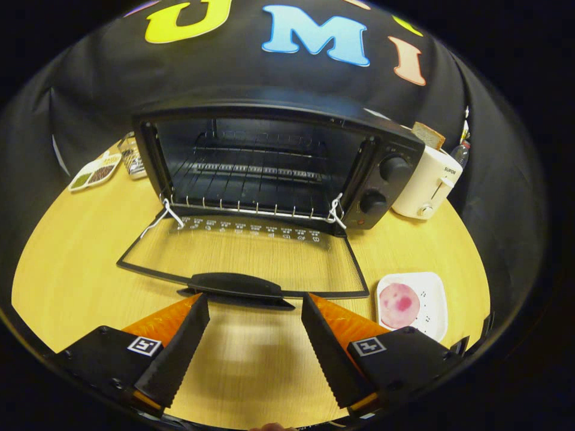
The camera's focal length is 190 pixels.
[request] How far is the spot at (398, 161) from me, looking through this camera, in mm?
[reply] roughly 181 millimeters
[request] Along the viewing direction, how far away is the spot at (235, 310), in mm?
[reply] roughly 199 millimeters
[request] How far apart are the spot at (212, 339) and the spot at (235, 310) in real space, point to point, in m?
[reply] roughly 0.051 meters
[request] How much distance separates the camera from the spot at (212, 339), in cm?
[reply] roughly 16.5 centimeters
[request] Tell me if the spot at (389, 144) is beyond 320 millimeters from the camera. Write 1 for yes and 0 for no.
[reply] 0
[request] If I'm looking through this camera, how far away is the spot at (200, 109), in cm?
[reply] roughly 14.0 centimeters
